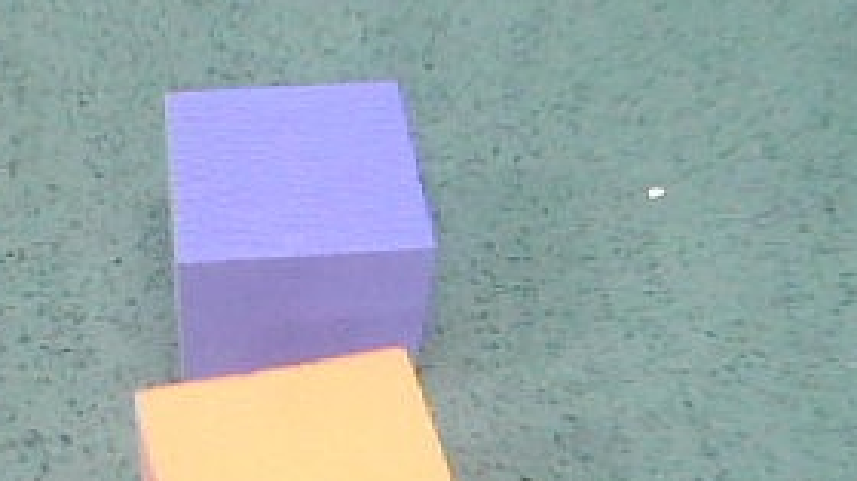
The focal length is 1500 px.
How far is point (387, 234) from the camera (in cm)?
34.8
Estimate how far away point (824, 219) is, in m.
0.444
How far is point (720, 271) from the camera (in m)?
0.429
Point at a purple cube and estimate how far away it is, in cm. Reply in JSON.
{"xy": [304, 234], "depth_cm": 34.7}
